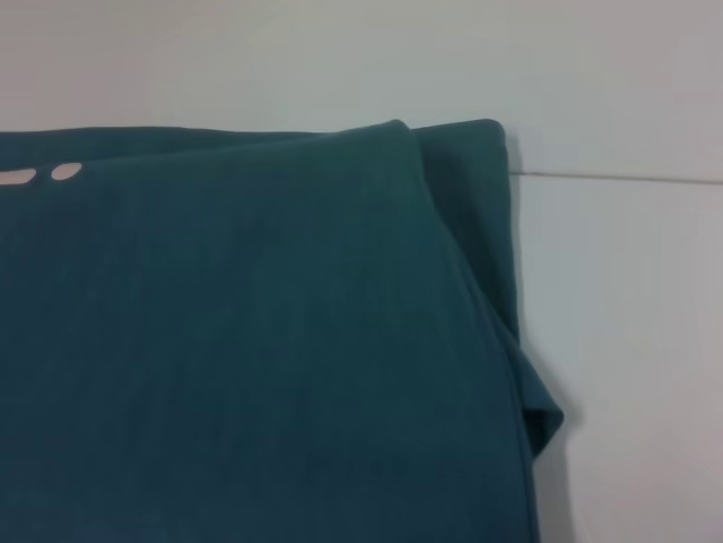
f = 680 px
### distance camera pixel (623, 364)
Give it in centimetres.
26.2 centimetres

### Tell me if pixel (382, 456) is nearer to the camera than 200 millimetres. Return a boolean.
False

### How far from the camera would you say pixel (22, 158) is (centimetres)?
35.0 centimetres

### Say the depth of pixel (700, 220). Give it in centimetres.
29.6 centimetres

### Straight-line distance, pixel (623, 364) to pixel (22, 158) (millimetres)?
301 millimetres

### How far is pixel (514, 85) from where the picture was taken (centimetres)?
35.3 centimetres

